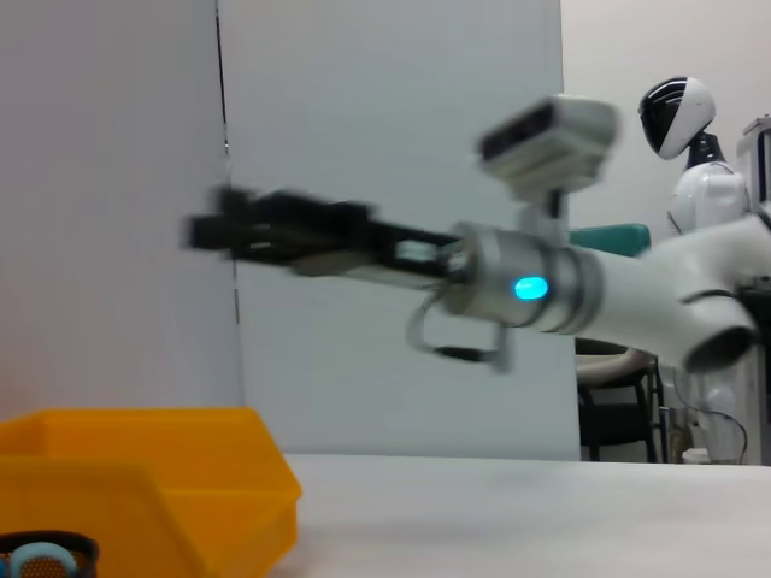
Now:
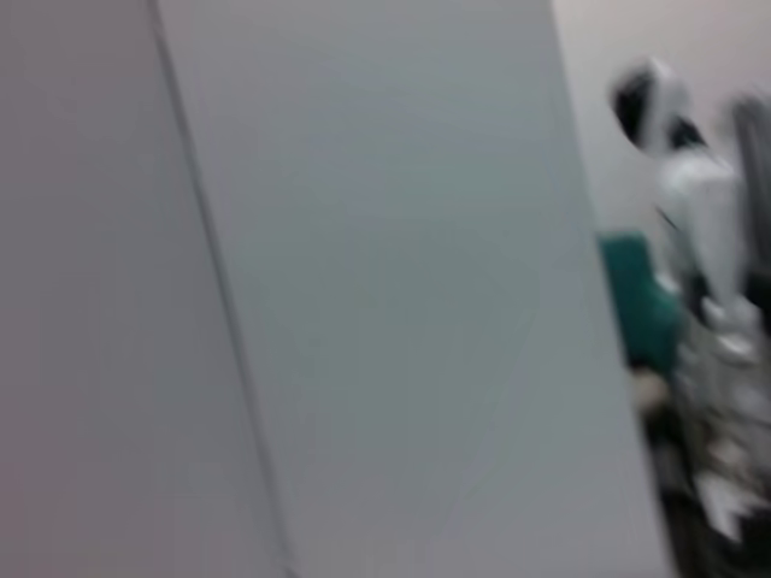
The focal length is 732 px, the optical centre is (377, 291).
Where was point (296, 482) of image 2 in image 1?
[265, 334]
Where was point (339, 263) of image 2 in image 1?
[331, 136]
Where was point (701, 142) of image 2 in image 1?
[719, 157]
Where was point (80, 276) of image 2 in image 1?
[97, 75]
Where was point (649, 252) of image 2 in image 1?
[649, 244]
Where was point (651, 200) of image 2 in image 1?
[665, 211]
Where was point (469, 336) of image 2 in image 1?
[437, 216]
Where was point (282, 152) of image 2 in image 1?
[296, 29]
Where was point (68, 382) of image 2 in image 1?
[71, 153]
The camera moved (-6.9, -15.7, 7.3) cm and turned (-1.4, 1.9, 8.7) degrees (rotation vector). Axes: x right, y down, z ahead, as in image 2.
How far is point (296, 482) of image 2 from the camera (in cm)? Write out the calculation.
Match in image 1: (265, 334)
Lens distortion: small
Without the rotation = (265, 334) rotated by (1.4, -1.9, -8.7) degrees = (247, 335)
Shift in y = 335 - 482 = -147 px
Pixels from centre = 335 - 291 = 44 px
Depth = (focal length * move down - pixels from centre * move ahead) / shift = (732 * (-15.7) - 44 * 7.3) / (-147) = (-11492.4 - 321.2) / (-147) = -11813.6 / (-147) = 80.4 cm
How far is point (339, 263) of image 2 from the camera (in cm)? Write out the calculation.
Match in image 1: (331, 136)
Lens distortion: small
Without the rotation = (331, 136) rotated by (1.4, -1.9, -8.7) degrees = (282, 127)
Shift in y = 127 - 263 = -136 px
Pixels from centre = 127 - 291 = -164 px
Depth = (focal length * move down - pixels from centre * move ahead) / shift = (732 * (-15.7) - (-164) * 7.3) / (-136) = (-11492.4 - (-1197.2)) / (-136) = -10295.2 / (-136) = 75.7 cm
